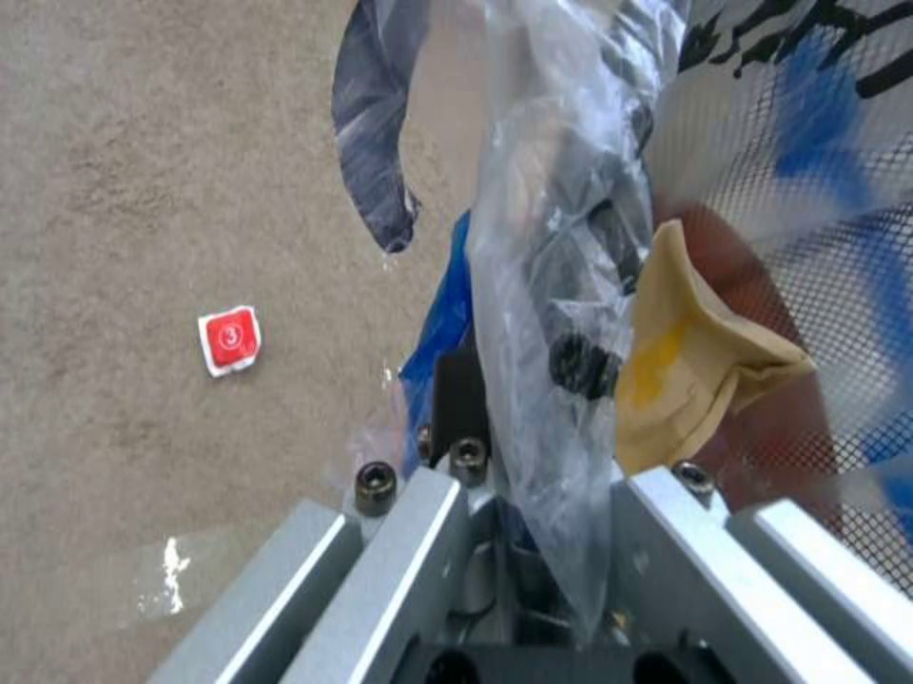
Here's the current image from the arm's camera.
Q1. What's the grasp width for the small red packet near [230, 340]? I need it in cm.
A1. 5.0 cm.

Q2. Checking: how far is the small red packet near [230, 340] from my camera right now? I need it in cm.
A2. 40.7 cm.

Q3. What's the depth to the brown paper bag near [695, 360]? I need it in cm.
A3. 18.2 cm.

